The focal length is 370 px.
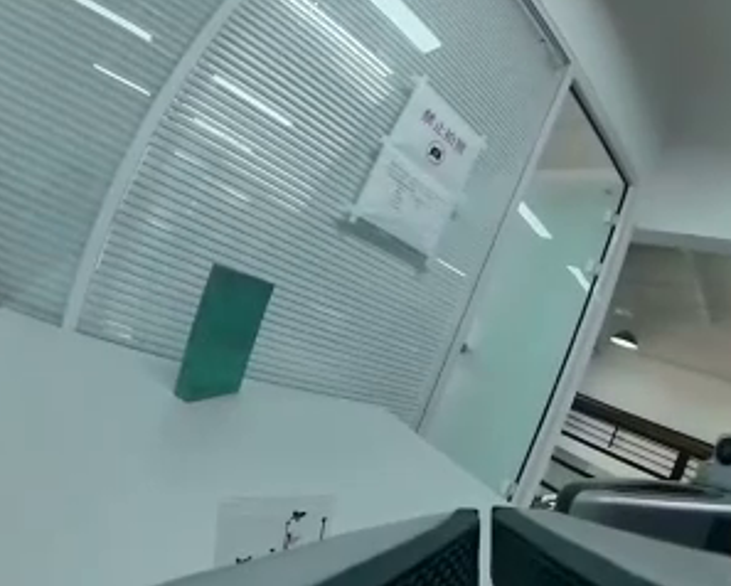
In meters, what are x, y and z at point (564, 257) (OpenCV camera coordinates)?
(1.002, -0.203, 1.713)

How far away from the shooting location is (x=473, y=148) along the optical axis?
1.24 m

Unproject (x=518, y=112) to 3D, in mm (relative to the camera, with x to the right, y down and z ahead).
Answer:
(560, -737, 1322)

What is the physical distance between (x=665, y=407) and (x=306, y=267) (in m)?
5.48

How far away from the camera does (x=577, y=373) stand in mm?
1816

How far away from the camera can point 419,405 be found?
1.32 meters

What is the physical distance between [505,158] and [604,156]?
93.0 cm

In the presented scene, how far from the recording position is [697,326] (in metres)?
3.95

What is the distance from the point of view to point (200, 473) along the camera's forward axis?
1.608ft

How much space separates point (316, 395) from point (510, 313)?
37.11 inches

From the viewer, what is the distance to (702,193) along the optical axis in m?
1.66

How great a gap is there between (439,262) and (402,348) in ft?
1.05

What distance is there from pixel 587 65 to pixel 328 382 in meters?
1.84

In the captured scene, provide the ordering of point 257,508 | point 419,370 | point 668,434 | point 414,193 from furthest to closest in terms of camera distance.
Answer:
point 668,434, point 419,370, point 414,193, point 257,508

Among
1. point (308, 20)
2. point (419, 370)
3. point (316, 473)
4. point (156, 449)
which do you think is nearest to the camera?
point (156, 449)

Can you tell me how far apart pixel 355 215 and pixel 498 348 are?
0.89 metres

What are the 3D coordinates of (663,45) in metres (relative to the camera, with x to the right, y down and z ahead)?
(1.854, -1.797, 1.755)

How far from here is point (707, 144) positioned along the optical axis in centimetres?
173.4

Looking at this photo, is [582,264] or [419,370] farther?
[582,264]

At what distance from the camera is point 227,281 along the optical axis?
0.73m

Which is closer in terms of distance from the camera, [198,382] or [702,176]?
[198,382]

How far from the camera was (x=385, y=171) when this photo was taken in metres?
1.10
